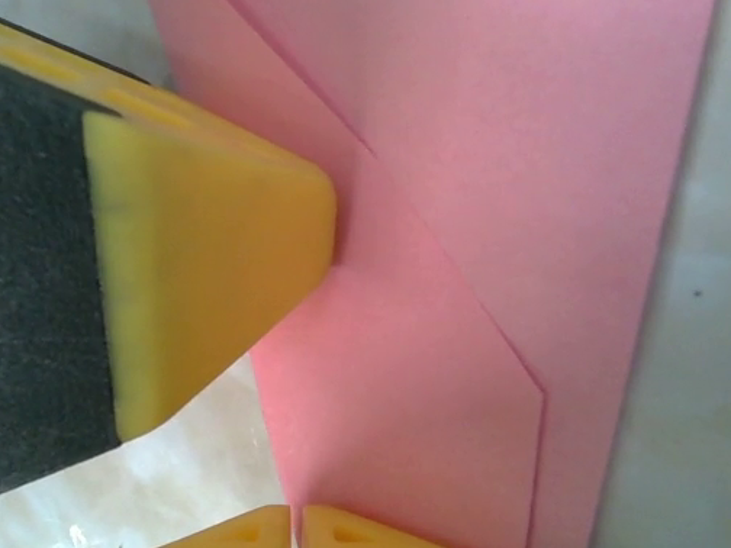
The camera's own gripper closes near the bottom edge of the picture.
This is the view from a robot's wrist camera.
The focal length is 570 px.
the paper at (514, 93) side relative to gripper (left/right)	Right.
